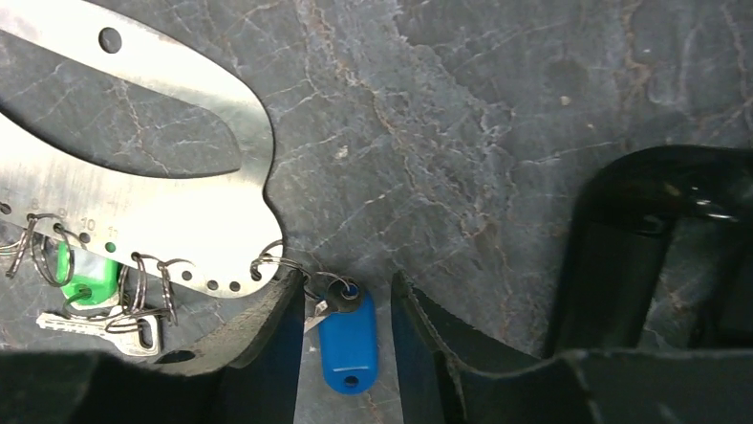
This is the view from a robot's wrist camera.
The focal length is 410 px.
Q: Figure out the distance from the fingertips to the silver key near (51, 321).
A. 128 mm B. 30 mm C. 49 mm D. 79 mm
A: A
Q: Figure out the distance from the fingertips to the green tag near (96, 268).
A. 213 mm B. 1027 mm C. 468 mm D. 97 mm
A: D
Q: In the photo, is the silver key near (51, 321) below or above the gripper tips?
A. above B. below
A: B
